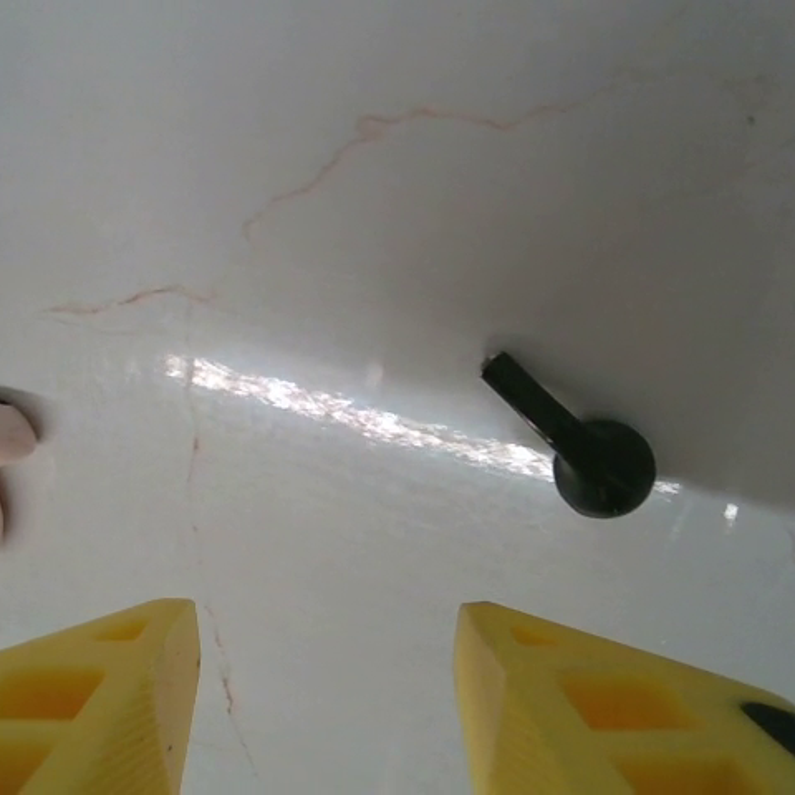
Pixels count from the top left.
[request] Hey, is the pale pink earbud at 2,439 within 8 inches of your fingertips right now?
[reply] yes
